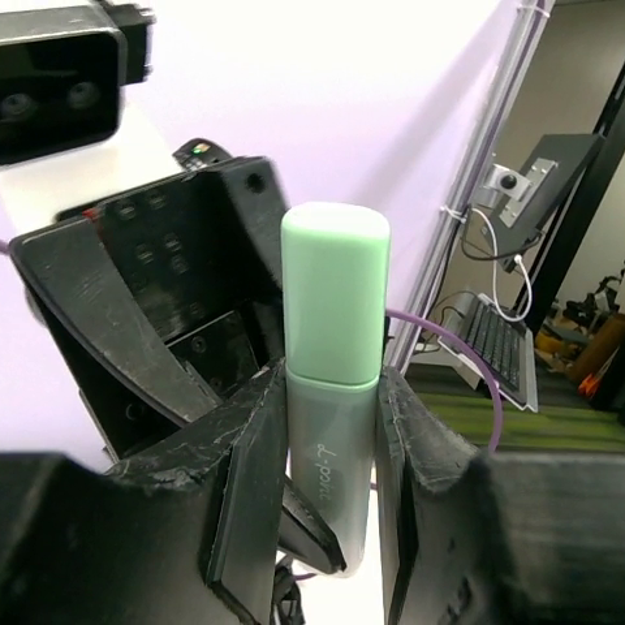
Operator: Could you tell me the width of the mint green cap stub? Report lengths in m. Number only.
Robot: 0.024
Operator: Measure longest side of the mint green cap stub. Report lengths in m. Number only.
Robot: 0.044
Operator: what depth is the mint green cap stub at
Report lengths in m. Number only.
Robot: 0.112
